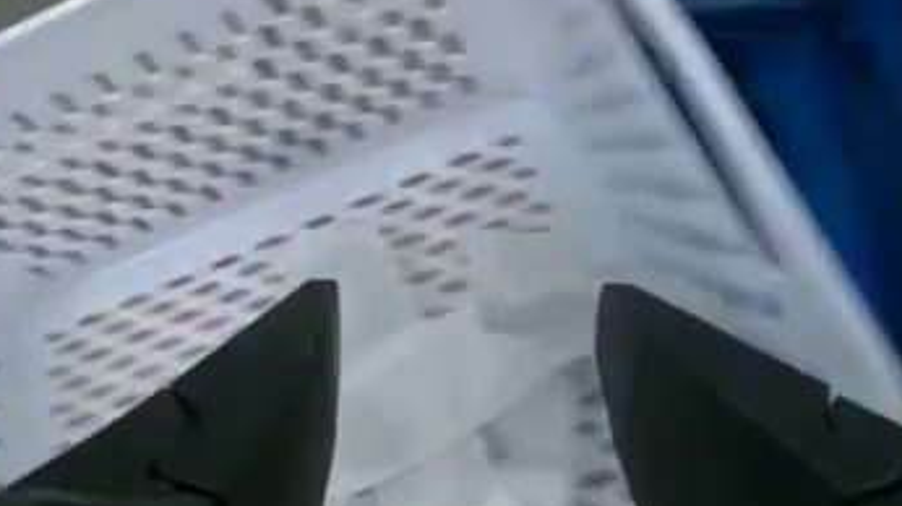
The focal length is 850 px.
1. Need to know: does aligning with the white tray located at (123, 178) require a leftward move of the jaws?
yes
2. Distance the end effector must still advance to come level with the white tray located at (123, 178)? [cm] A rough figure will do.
11 cm forward.
